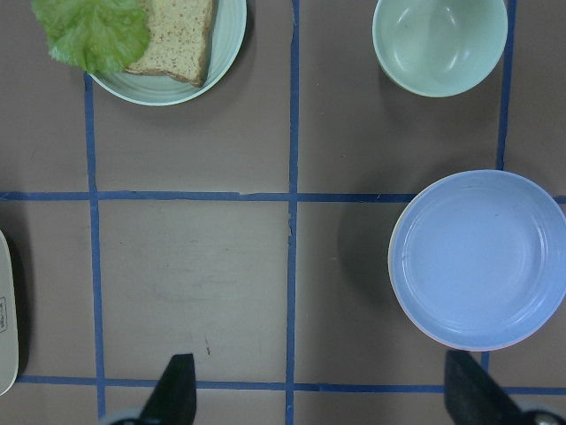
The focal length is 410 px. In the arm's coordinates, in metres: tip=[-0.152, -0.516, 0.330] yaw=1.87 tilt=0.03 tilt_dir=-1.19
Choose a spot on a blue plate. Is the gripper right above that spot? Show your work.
Blue plate: pixel (478, 243)
Spot straight below the gripper: (303, 230)
Offset right in the picture ≈ 0.209 m
Offset up in the picture ≈ -0.015 m
Picture right, in the arm's axes = (cos(yaw), sin(yaw)) = (cos(1.87), sin(1.87)) = (-0.295, 0.956)
Picture up, in the arm's axes = (-sin(yaw), cos(yaw)) = (-0.956, -0.295)
Move = offset right × picture right + offset up × picture up = 0.209 × (-0.295, 0.956) + (-0.015) × (-0.956, -0.295) = (-0.047, 0.204) m
Goal = tip + move = (-0.152, -0.516) + (-0.047, 0.204) = (-0.199, -0.312) m
Length of the move = √((-0.047)² + 0.204²) = 0.209 m
Lined up (within 0.02 m)? 0.209 ≥ 0.02, so no
